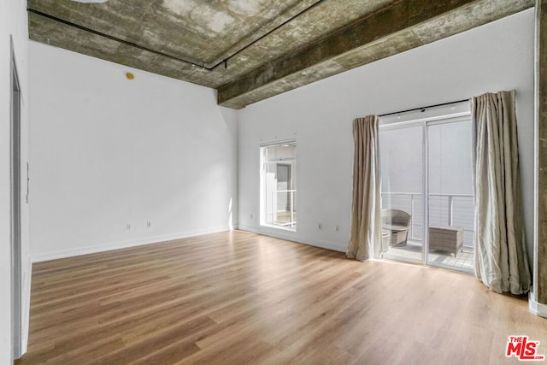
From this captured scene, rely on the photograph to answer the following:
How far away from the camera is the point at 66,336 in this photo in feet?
7.28

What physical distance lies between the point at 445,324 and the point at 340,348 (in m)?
1.10

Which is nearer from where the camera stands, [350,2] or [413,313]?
[413,313]

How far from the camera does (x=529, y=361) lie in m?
1.94

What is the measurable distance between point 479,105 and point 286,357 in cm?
371

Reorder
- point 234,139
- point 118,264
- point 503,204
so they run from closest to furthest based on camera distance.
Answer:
point 503,204 < point 118,264 < point 234,139

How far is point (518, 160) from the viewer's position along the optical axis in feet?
10.2

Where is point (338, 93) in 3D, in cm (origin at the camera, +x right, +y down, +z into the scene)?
(124, -168, 489)

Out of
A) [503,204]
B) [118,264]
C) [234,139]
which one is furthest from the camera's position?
[234,139]

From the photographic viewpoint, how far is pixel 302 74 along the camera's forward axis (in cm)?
483

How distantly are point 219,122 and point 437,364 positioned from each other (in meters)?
6.20

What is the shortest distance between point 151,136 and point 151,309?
3911 mm

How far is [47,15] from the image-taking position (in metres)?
3.54

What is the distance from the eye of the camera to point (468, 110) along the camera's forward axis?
350cm

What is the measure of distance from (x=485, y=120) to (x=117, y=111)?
6.06 meters

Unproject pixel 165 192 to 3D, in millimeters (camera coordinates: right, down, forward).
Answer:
(-2396, 227, 5723)

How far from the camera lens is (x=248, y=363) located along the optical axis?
1.88m

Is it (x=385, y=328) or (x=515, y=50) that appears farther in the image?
(x=515, y=50)

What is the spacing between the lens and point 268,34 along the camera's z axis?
4.05 meters

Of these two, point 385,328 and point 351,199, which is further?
point 351,199

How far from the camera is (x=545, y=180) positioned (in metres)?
2.49

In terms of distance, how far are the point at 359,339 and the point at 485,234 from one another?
7.71 ft

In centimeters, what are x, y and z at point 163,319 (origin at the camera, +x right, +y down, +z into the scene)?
(-106, 131, 248)
